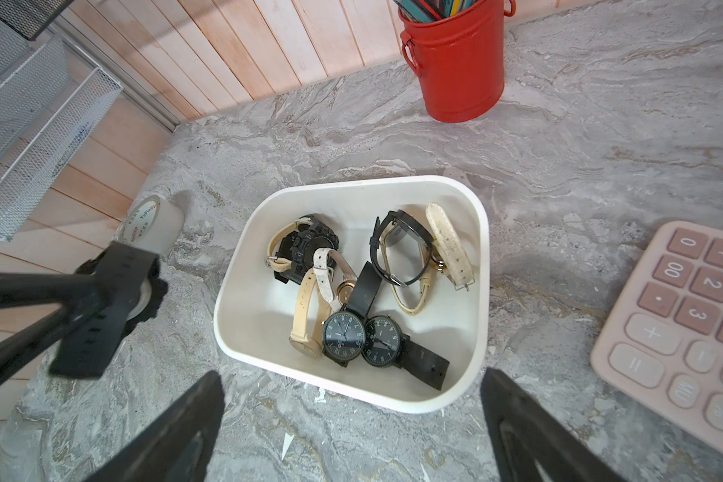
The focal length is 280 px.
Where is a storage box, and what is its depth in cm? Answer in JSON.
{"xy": [253, 318], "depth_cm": 30.5}
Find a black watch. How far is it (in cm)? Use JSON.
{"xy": [390, 349], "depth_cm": 24.4}
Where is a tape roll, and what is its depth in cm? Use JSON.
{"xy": [152, 225], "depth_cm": 46.5}
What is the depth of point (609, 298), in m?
0.21
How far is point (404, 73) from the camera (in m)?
0.42
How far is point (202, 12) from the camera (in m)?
0.49
